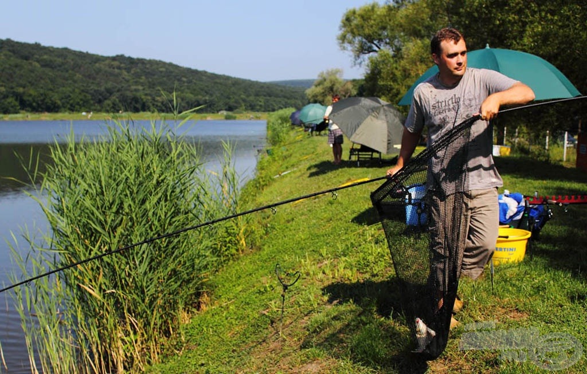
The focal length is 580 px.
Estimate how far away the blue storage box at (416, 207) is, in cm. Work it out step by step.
Endpoints: (414, 184), (416, 226)
Real span: about 28.5 cm
Span in pixels = sqrt((416 - 414)^2 + (226 - 184)^2) = 42 px
Depth = focal length * real span / span in pixels = 580 * 28.5 / 42 = 393.6 cm
